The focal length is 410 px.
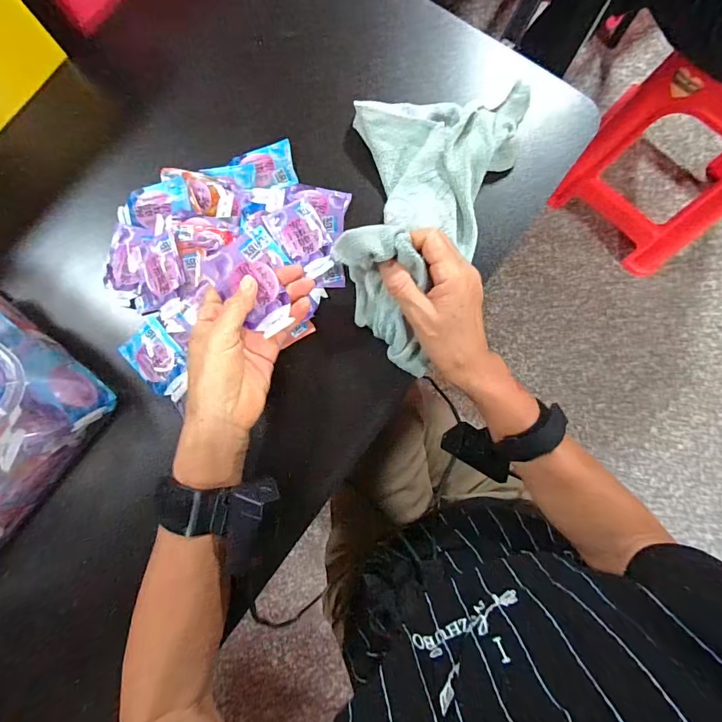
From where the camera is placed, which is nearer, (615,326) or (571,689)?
(571,689)

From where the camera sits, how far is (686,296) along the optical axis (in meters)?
1.122

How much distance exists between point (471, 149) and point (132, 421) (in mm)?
400

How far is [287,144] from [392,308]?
206 millimetres

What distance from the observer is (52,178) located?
1.518 ft

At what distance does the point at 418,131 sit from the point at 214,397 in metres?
0.310

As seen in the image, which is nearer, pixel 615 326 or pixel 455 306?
pixel 455 306

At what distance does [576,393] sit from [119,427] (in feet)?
3.558

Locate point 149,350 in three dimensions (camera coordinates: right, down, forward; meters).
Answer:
(-0.200, -0.010, 0.384)

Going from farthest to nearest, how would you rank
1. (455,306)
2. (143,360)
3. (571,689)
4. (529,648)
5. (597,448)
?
(597,448) > (143,360) > (455,306) > (529,648) > (571,689)

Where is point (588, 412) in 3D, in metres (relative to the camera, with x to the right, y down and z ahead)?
(0.611, 0.137, 1.094)

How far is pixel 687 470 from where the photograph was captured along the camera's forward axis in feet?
3.490

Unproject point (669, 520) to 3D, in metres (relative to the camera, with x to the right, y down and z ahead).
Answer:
(0.798, 0.413, 1.054)

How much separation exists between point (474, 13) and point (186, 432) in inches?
62.17

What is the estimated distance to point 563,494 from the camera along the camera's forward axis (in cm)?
35.2

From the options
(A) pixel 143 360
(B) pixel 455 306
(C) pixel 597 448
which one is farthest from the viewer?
(C) pixel 597 448

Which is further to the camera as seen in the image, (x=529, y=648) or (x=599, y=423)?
(x=599, y=423)

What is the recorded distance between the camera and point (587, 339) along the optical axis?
1.114 meters

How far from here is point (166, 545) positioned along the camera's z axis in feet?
0.957

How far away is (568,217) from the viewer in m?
1.171

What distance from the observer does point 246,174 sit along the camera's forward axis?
1.313 ft

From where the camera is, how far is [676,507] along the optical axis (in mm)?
1054

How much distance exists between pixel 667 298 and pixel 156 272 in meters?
1.279
